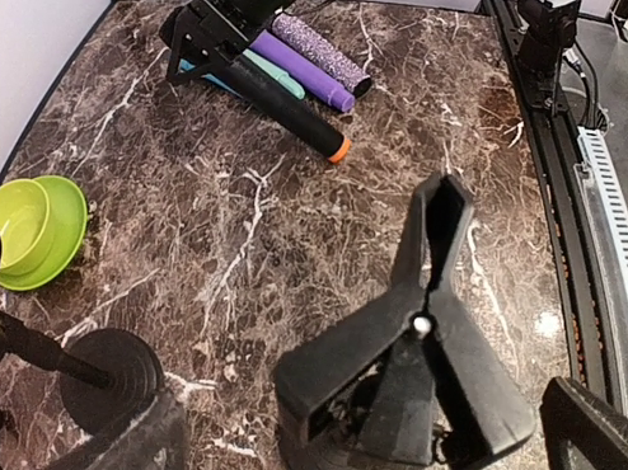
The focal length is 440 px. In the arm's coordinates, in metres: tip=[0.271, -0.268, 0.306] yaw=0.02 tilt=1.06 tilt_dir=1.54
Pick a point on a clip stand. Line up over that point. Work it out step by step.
Clip stand: pixel (376, 433)
Spot straight below the gripper: (367, 413)
Error right in the image ~ 0.000 m
Error up in the image ~ -0.006 m
Image right, in the arm's axes = (cos(yaw), sin(yaw)) = (cos(0.02), sin(0.02)) = (1.000, 0.020)
Image up, in the arm's axes = (-sin(yaw), cos(yaw)) = (-0.020, 1.000)
Move = error right * image right + error up * image up = 0.000 * (1.000, 0.020) + (-0.006) * (-0.020, 1.000) = (0.000, -0.006) m
Goal = tip + move = (0.271, -0.268) + (0.000, -0.006) = (0.271, -0.274) m
Length of the move = sqrt(0.000**2 + (-0.006)**2) = 0.006 m
Lined up before moving (within 0.02 m)? 0.006 < 0.02, so yes
